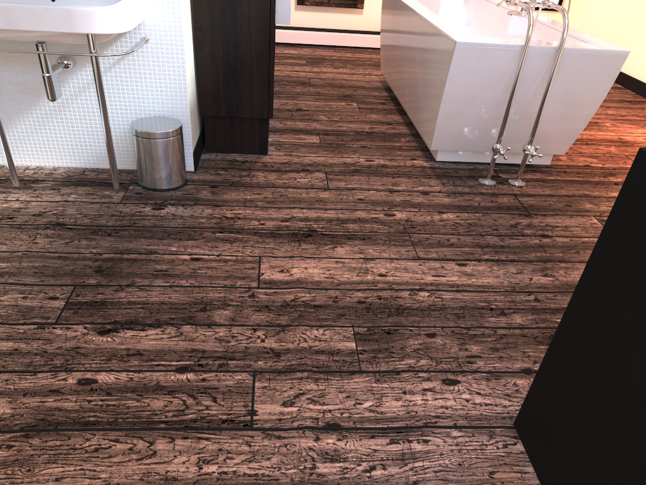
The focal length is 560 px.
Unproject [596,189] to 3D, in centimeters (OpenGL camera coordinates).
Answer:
(140, 39, -286)

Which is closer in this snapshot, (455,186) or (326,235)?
(326,235)

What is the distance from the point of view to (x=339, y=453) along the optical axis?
1.37 metres

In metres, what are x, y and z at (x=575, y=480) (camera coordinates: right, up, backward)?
(0.53, -0.45, -1.18)

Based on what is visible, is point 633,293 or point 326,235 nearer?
point 633,293

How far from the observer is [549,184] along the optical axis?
2.87 m

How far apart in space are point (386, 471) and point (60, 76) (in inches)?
84.0

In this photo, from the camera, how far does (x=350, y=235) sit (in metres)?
2.27

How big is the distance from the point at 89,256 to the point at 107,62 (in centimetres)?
93

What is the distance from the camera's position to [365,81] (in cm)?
445

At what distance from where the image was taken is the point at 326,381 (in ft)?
5.13

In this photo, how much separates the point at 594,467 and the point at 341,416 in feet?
1.98

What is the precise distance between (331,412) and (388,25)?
131 inches

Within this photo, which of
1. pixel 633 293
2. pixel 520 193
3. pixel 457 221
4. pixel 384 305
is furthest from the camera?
pixel 520 193

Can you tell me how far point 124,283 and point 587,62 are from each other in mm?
2219

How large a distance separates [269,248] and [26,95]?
1.33 metres

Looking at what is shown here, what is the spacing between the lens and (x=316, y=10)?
218 inches

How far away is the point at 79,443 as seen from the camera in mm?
1340

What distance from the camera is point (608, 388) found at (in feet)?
3.49

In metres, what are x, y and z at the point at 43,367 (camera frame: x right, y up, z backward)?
(-0.77, -0.28, -1.54)

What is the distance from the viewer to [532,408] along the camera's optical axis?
1.37 m

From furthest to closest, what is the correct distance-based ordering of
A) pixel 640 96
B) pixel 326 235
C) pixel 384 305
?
1. pixel 640 96
2. pixel 326 235
3. pixel 384 305

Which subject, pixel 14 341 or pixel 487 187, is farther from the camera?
pixel 487 187
